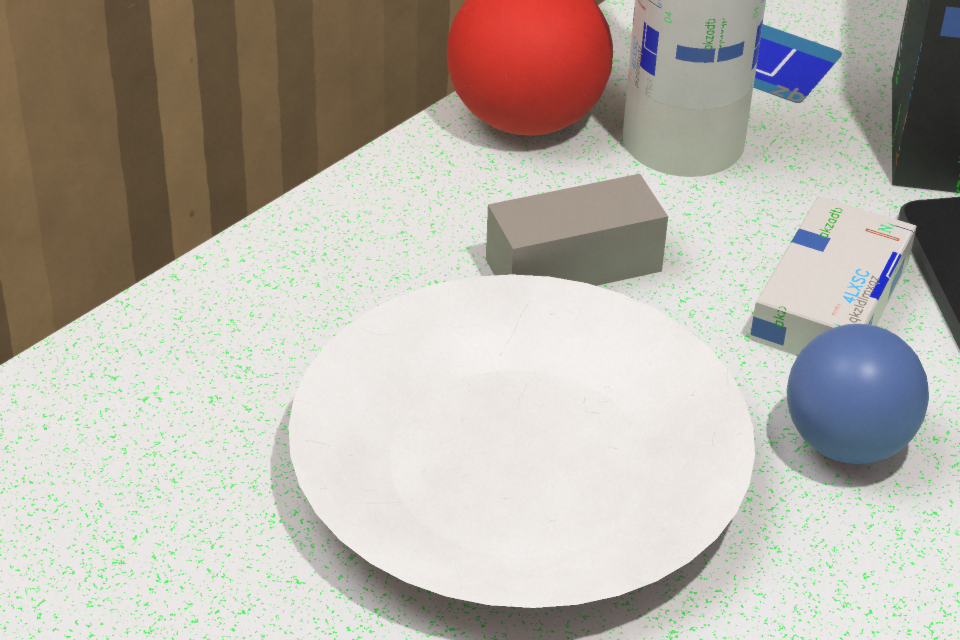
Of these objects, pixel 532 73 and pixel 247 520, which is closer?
pixel 247 520

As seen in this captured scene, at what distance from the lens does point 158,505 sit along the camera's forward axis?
798mm

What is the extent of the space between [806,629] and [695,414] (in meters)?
0.107

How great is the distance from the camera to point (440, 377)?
84.8 centimetres

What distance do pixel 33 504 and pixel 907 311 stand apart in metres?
0.388

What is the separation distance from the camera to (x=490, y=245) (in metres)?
0.902

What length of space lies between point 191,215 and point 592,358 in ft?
2.241

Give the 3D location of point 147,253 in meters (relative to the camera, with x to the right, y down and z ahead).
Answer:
(-0.242, -0.048, 1.463)

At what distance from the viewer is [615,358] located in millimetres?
853

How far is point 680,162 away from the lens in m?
0.959

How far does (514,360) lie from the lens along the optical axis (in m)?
0.857

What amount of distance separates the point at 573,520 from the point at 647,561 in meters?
0.044

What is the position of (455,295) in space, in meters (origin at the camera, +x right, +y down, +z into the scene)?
(-0.011, -0.011, 0.865)

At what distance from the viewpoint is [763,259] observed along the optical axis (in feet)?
3.019

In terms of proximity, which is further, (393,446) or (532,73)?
(532,73)

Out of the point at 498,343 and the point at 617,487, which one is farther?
the point at 498,343

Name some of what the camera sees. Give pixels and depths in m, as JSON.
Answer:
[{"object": "ball", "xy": [857, 393], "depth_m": 0.787}, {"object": "plate", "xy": [521, 441], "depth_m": 0.824}]

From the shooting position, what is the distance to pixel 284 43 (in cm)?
146.4
